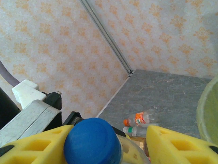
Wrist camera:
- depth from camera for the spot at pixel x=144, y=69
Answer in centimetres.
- 85.5 centimetres.
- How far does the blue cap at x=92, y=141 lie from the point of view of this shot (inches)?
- The camera is 2.8 inches from the blue cap at x=92, y=141.
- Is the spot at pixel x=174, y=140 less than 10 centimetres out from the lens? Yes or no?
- yes
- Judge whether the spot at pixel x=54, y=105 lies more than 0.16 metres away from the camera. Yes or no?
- no
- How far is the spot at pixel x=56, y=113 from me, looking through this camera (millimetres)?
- That's 102 millimetres.
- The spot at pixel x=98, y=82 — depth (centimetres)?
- It's about 85.4 centimetres away.
